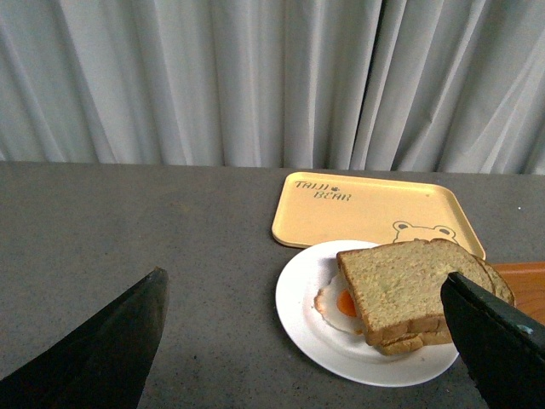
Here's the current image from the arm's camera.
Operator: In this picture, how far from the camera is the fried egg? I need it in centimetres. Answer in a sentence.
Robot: In this image, the depth of the fried egg is roughly 38.8cm.
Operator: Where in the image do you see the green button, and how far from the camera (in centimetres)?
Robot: This image doesn't seem to have a green button in it.
